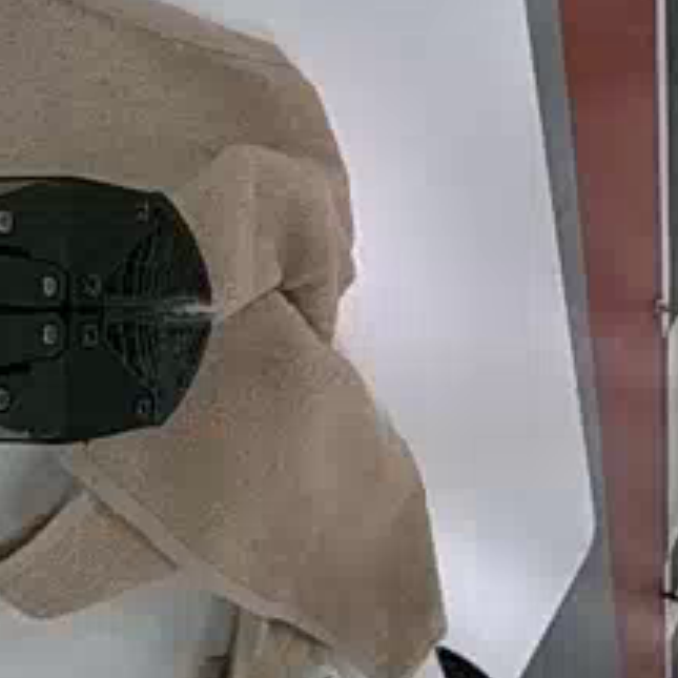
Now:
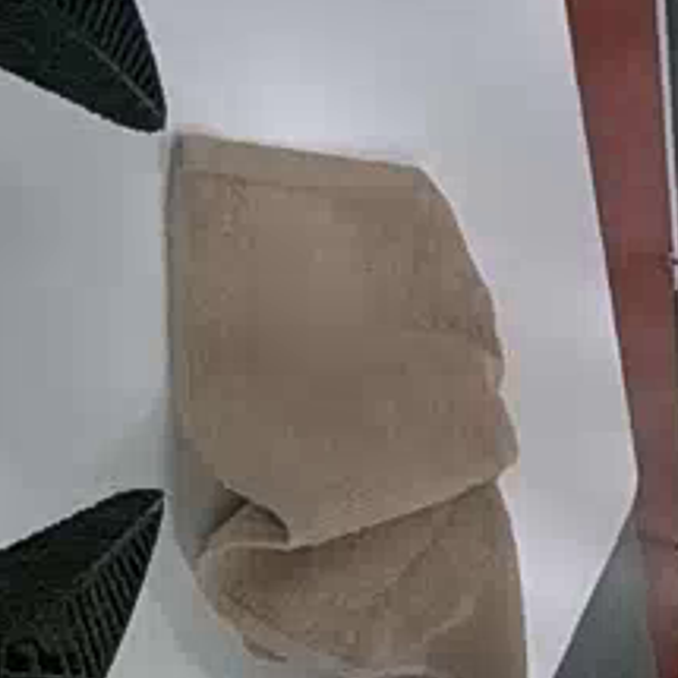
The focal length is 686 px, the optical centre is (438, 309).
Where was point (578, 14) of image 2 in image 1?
[579, 69]
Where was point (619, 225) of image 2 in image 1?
[609, 271]
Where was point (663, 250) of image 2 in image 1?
[652, 297]
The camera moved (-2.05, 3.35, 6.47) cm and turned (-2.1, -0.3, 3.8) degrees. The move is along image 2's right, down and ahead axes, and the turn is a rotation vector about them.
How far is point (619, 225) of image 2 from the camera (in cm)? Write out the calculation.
Match in image 1: (609, 271)
Lens distortion: small
With the camera's turn undone = (609, 271) rotated by (2.1, 0.3, -3.8) degrees = (610, 234)
Disparity in x = 610 - 619 = -9 px, too small to triangulate
Depth by eye ≈ 289.6 cm
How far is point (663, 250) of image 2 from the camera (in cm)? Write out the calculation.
Match in image 1: (652, 297)
Lens distortion: small
With the camera's turn undone = (652, 297) rotated by (2.1, 0.3, -3.8) degrees = (654, 257)
Disparity in x = 654 - 663 = -9 px, too small to triangulate
Depth by eye ≈ 345.0 cm
